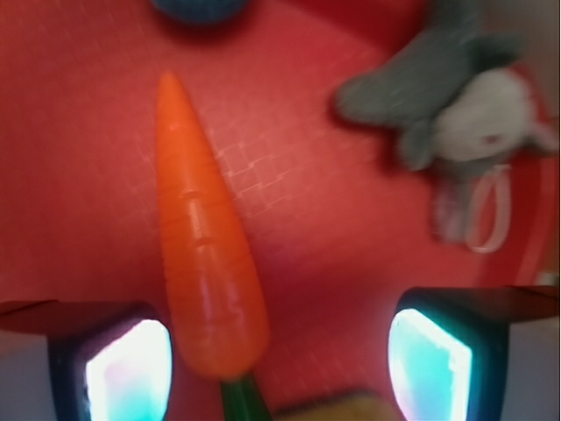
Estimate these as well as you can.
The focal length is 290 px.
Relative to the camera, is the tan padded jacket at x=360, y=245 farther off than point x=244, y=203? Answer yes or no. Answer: No tan padded jacket in view, so I can't say.
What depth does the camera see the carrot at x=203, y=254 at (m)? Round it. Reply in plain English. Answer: Relative to the camera, the carrot at x=203, y=254 sits at a depth of 0.08 meters.
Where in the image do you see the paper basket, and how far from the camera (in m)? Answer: I don't see any paper basket in this image.
